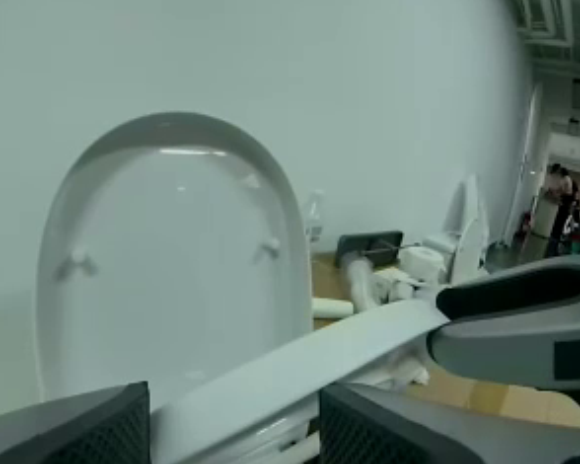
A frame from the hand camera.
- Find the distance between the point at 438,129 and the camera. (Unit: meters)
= 1.310
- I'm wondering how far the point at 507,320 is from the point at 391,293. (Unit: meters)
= 0.567
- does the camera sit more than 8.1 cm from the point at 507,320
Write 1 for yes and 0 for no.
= 1
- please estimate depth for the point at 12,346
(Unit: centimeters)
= 40.3
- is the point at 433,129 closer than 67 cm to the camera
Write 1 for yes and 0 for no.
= 0
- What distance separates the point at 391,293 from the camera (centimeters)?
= 66.5
